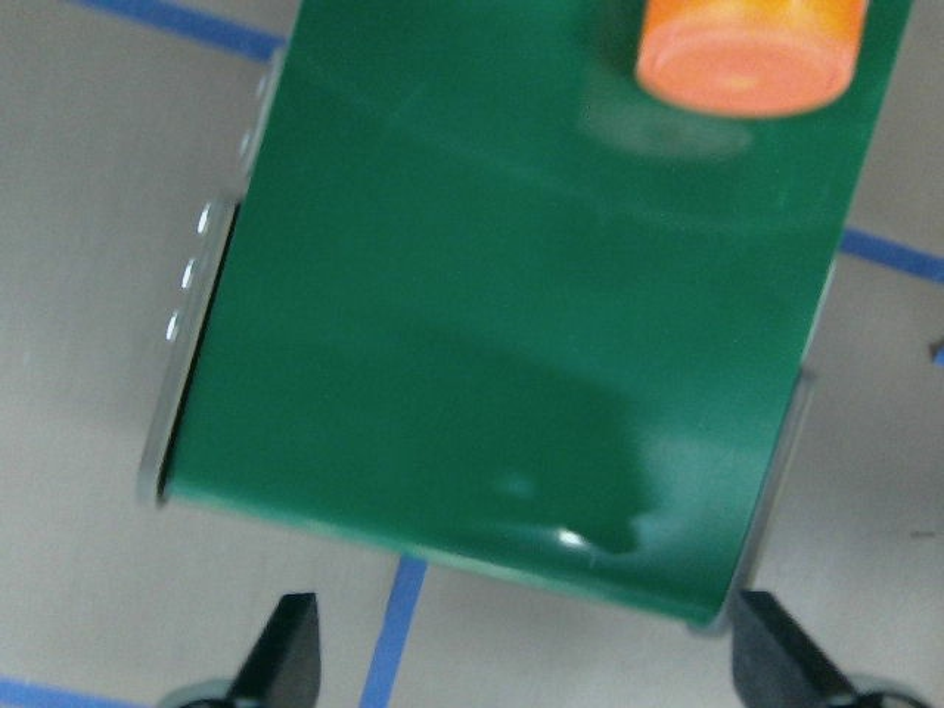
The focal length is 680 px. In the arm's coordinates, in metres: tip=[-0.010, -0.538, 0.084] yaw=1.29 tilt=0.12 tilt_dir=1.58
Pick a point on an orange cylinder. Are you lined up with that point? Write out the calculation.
Orange cylinder: at (723, 58)
Spot straight below the gripper: (516, 575)
Gap right in the picture ≈ 0.047 m
Gap up in the picture ≈ 0.127 m
Picture right, in the arm's axes = (cos(yaw), sin(yaw)) = (cos(1.29), sin(1.29)) = (0.277, 0.961)
Picture up, in the arm's axes = (-sin(yaw), cos(yaw)) = (-0.961, 0.277)
Move = gap right × picture right + gap up × picture up = 0.047 × (0.277, 0.961) + 0.127 × (-0.961, 0.277) = (-0.109, 0.080) m
Target = tip + move = (-0.010, -0.538) + (-0.109, 0.080) = (-0.119, -0.458) m
Length of the move = √((-0.109)² + 0.080²) = 0.135 m
Lined up (within 0.02 m)? 0.135 ≥ 0.02, so no
